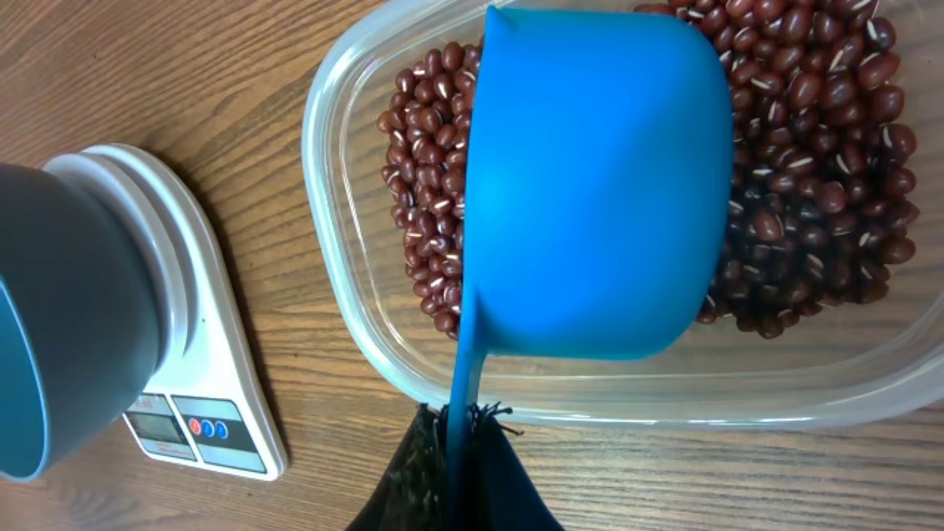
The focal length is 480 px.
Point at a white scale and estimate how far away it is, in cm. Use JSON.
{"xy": [198, 419], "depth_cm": 30.8}
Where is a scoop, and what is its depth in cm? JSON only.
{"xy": [598, 174], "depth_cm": 8.7}
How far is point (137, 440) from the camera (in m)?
0.36
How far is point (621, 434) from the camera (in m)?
0.20
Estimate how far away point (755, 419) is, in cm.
10.4
